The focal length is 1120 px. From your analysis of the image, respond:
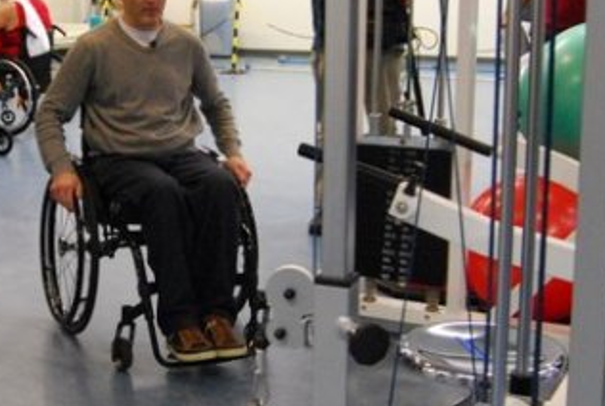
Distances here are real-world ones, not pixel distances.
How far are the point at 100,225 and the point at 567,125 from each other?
4.19 feet

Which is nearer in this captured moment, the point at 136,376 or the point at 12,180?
the point at 136,376

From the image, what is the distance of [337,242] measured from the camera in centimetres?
133

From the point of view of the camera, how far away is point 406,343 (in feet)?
6.84

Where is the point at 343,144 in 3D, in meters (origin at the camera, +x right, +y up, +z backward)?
(0.05, 0.07, -1.30)

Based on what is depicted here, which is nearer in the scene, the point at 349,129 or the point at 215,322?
the point at 349,129

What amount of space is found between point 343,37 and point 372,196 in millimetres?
1335

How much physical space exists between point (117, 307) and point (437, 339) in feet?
5.69

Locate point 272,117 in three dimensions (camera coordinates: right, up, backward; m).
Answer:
(-0.22, 0.64, -8.36)

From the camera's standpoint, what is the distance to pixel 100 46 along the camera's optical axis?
3156mm

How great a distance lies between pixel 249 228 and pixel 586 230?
192cm

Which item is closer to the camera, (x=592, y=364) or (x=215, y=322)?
(x=592, y=364)

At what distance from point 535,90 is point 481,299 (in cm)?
217

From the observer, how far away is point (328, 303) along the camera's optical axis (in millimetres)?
1349

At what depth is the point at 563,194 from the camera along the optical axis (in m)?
3.20

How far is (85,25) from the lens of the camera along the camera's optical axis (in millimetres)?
12887

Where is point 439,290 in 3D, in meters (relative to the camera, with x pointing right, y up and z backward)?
(0.43, -0.27, -3.66)

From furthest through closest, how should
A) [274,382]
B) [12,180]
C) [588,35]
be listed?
[12,180], [274,382], [588,35]

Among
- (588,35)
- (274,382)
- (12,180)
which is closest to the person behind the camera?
(588,35)

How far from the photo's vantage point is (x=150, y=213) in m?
2.99

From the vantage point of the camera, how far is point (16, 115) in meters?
7.42

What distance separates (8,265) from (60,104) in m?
1.19

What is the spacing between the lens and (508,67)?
1266mm
